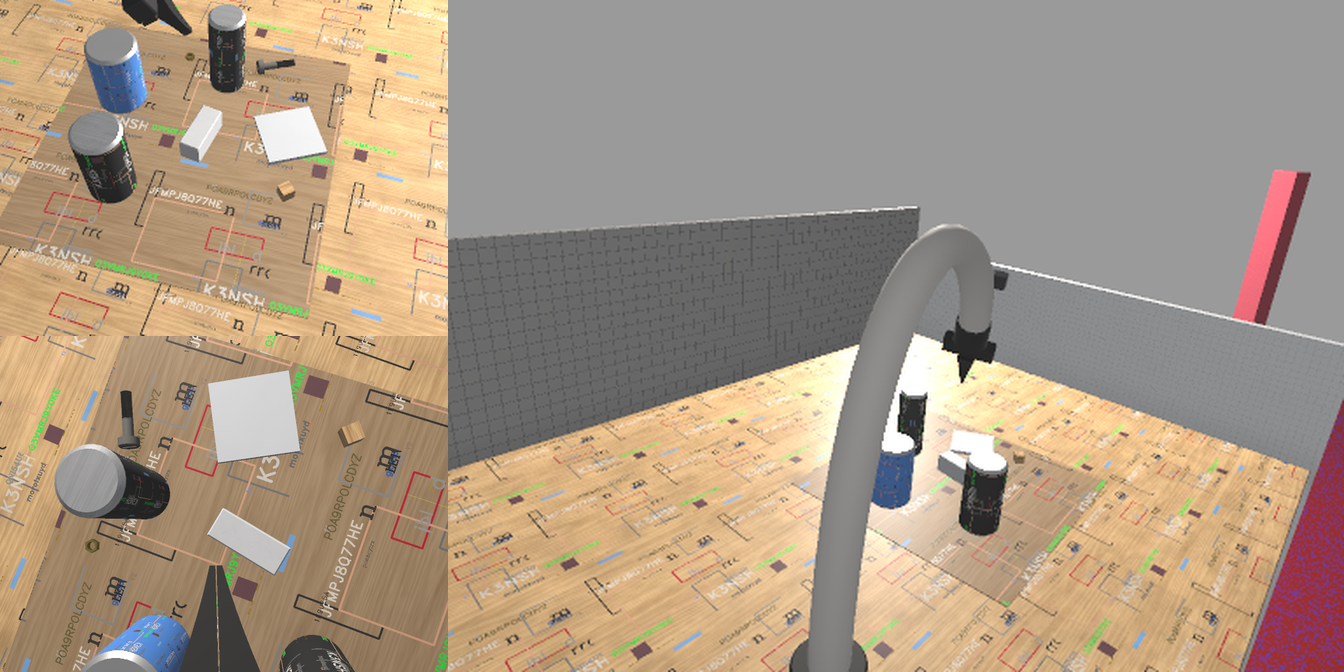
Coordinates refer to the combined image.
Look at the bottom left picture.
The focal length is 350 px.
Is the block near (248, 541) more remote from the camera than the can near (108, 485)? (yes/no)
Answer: yes
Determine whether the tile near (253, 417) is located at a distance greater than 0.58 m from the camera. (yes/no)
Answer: no
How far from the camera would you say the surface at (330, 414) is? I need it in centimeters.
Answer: Depth: 36.3 cm.
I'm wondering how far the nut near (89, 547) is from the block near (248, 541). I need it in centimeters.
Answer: Best guess: 17.6 cm.
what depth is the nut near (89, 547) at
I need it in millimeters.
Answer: About 377 mm from the camera.
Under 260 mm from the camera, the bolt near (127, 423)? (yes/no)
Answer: no
